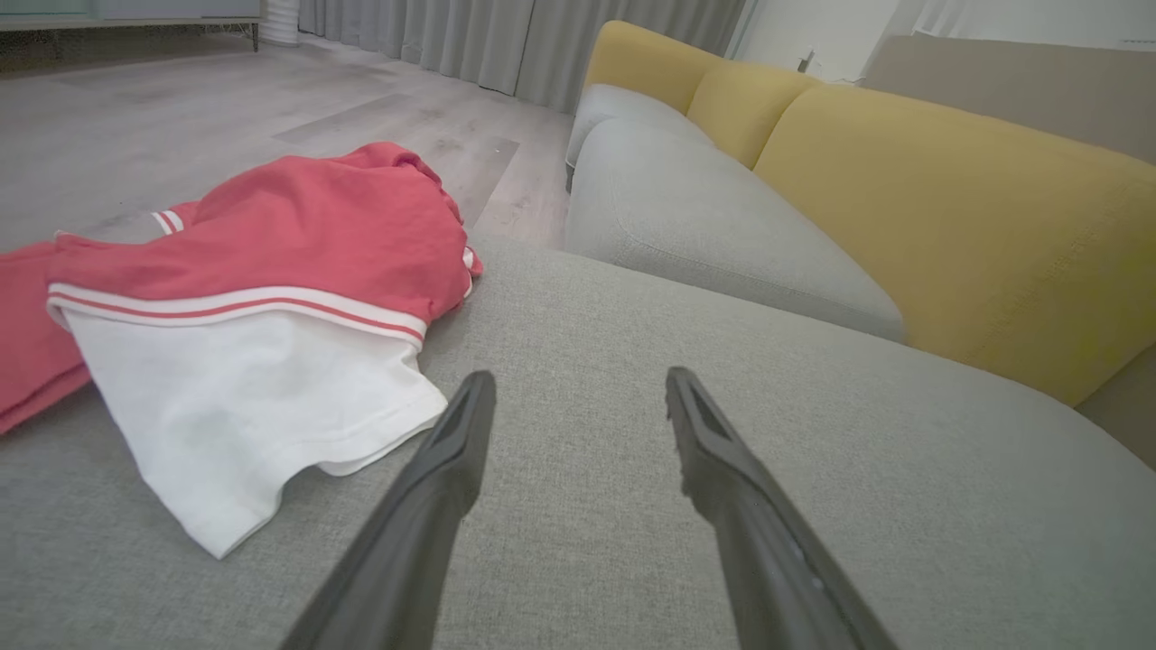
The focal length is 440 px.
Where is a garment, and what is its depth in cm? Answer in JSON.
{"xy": [247, 321], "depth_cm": 20.5}
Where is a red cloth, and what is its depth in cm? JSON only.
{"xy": [327, 237], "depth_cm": 24.4}
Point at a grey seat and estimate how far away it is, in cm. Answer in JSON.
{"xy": [675, 215], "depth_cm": 73.0}
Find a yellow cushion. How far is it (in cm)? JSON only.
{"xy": [989, 215], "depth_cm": 70.0}
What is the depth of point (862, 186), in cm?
101.5
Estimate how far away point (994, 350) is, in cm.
68.0
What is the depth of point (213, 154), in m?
1.230
